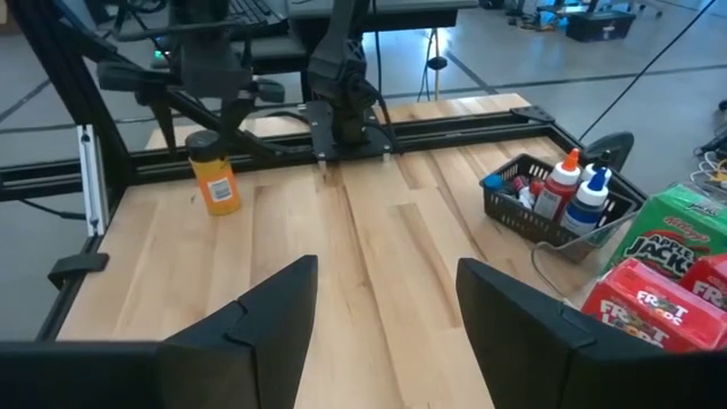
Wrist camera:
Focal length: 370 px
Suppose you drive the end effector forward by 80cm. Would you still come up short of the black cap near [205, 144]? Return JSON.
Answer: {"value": false}
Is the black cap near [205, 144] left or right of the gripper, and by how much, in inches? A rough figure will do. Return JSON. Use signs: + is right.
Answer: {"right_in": -8}
